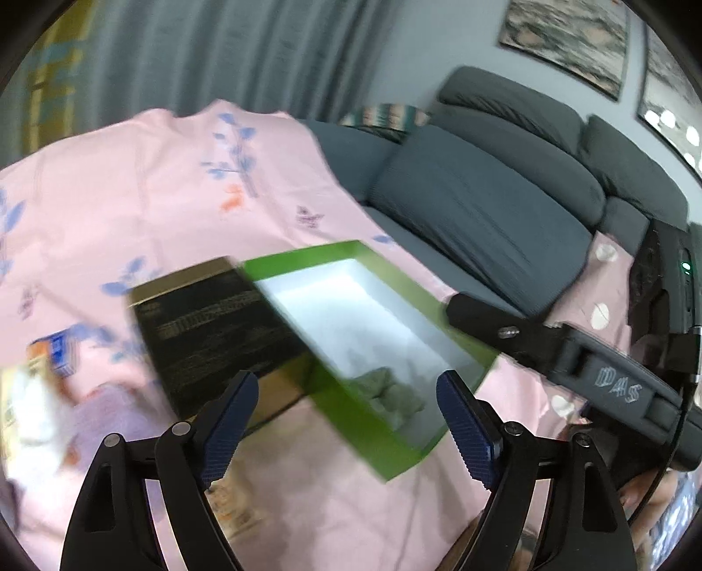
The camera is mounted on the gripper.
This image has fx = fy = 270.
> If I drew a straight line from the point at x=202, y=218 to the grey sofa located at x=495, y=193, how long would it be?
around 734 millimetres
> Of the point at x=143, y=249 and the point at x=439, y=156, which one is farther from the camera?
the point at x=439, y=156
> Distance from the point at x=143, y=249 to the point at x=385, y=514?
around 499 millimetres
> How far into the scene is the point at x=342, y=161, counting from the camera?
around 743 millimetres
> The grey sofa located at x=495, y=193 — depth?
around 637 millimetres
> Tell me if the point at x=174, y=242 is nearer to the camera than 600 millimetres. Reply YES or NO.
YES
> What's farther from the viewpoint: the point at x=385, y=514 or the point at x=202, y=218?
the point at x=202, y=218
